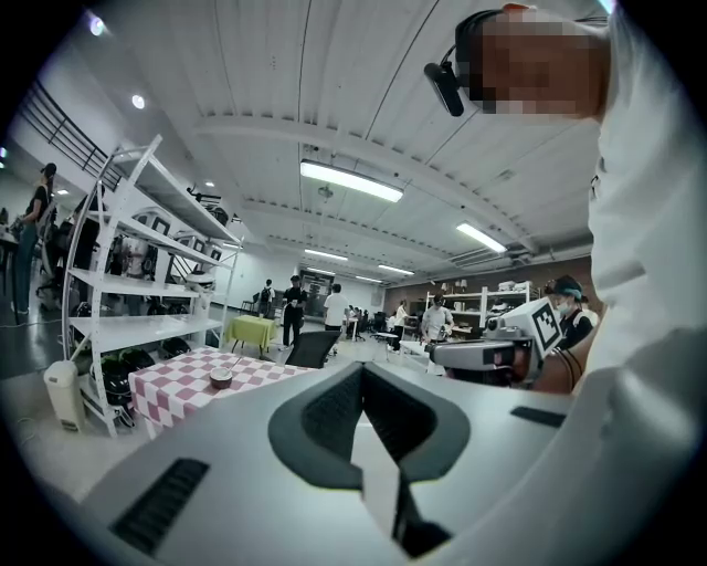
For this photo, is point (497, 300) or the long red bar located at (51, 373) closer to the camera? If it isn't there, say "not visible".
not visible
Which one is more distant from the lens: point (463, 260) or point (202, 251)?
Point (463, 260)
distance from camera to the green-covered table? If it isn't there, say "not visible".
2.40 metres
Depth to the dark office chair located at (309, 348), please. If it isn't there, say "not visible".
1.25 metres
Depth comparison between point (222, 354) and point (259, 321): which is farther?
Point (259, 321)
